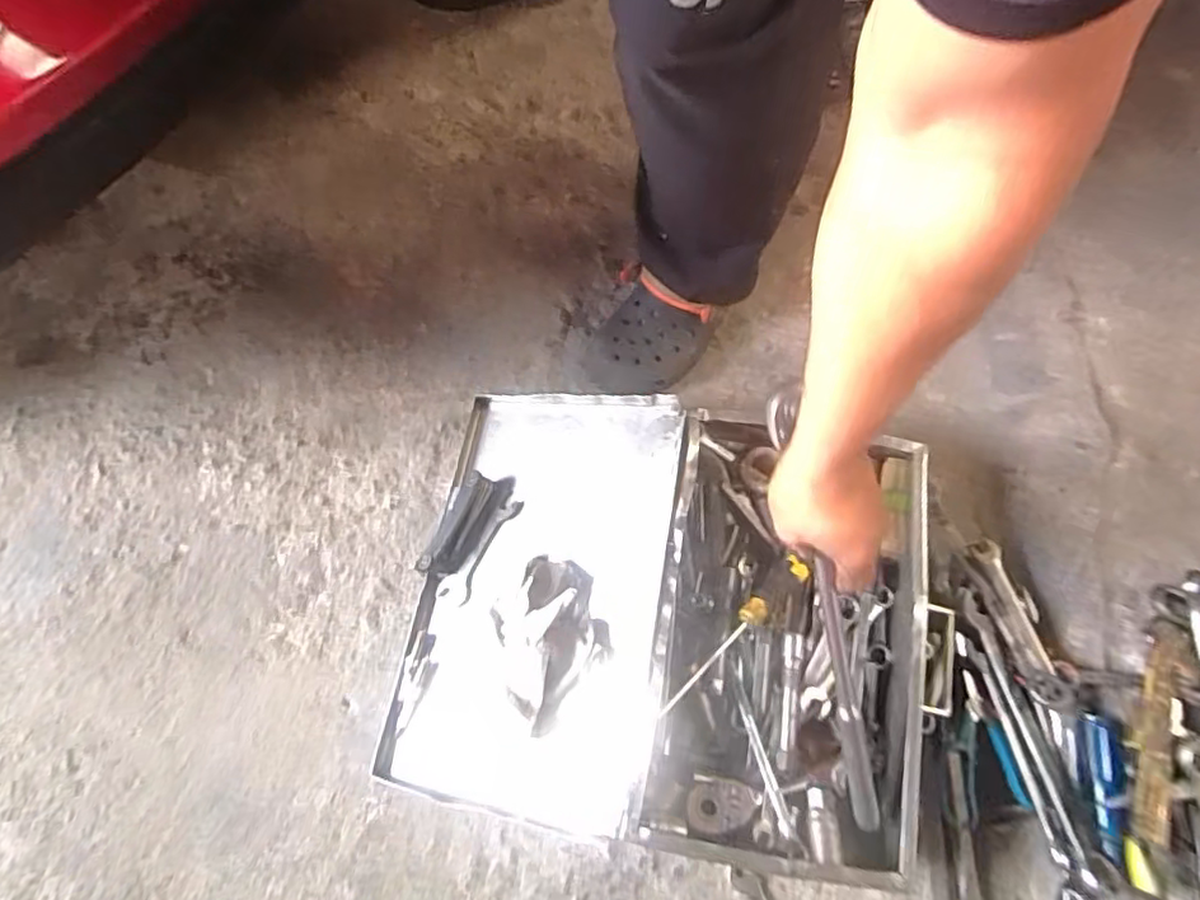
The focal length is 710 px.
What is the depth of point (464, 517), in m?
0.726
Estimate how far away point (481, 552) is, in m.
0.738
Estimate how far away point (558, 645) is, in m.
0.622
